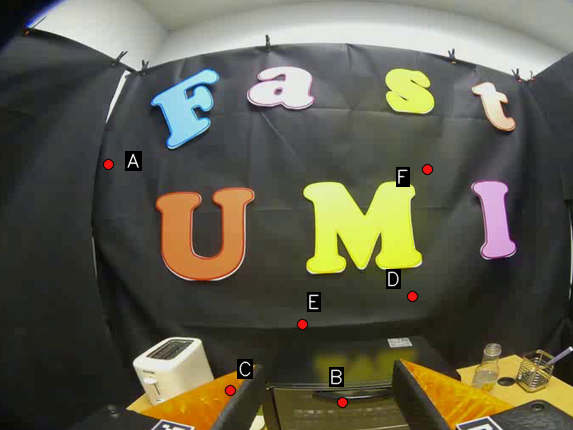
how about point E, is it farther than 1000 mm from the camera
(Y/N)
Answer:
N
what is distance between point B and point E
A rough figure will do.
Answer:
359 mm
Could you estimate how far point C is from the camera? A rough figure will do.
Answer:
Approximately 100 mm.
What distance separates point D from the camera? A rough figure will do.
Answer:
Roughly 657 mm.
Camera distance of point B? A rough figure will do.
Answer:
I'd say 307 mm.
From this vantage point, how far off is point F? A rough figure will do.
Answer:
Approximately 744 mm.
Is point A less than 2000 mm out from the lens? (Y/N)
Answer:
Y
